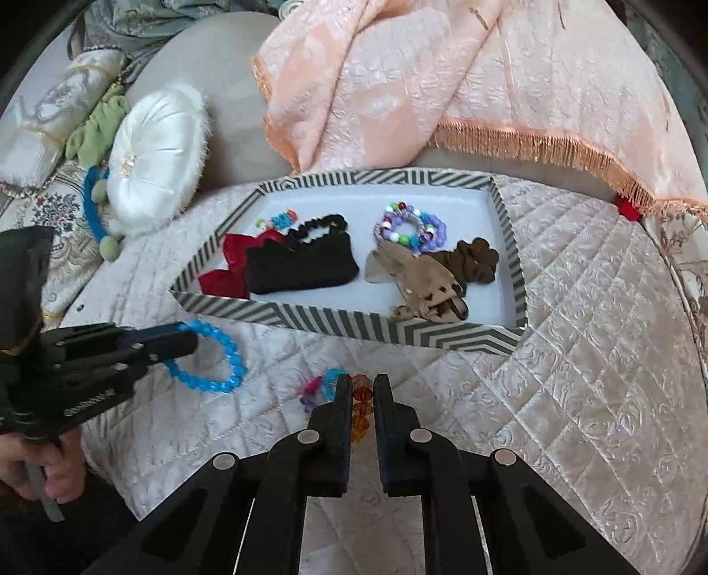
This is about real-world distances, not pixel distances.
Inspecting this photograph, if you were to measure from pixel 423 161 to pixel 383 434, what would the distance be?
435 mm

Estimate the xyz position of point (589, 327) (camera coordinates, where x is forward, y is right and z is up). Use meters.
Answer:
(0.173, 0.201, -0.012)

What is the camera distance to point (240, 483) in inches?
2.45

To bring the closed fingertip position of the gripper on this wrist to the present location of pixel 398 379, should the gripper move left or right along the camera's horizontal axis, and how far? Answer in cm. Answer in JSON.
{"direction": "right", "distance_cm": 2.8}

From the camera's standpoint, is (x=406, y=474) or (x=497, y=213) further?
(x=497, y=213)

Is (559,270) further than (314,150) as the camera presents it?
No

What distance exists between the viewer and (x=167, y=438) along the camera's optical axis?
172mm

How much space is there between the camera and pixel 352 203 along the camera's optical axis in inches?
13.23

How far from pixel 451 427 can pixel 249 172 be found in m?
0.63

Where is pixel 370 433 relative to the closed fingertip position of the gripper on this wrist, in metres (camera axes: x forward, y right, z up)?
(0.032, 0.008, -0.039)

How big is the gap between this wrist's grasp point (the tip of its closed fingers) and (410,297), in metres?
0.07

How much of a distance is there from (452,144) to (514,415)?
14.97 inches

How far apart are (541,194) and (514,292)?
24.9 cm

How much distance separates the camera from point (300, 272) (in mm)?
235

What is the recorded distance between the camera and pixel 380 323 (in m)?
0.18

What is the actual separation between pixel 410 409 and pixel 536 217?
312 mm

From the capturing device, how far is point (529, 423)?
0.470 ft

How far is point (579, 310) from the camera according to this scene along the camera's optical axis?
184 mm

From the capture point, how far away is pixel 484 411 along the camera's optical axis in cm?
15.7

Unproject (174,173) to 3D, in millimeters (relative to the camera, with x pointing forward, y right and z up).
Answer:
(404, -366, 285)

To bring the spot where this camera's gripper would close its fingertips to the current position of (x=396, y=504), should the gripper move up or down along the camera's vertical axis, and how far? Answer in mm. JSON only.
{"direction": "down", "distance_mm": 73}

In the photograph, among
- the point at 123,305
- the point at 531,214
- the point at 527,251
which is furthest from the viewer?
the point at 123,305

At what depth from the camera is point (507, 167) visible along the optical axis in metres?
0.34

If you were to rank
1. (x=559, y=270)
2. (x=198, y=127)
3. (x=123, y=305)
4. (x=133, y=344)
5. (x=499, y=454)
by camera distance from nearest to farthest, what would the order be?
1. (x=499, y=454)
2. (x=133, y=344)
3. (x=559, y=270)
4. (x=123, y=305)
5. (x=198, y=127)

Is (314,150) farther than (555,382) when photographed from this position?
Yes

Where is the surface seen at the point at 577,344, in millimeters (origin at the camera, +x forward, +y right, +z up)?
(167, 179, -24)

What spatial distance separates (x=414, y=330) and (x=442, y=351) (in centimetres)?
3.2
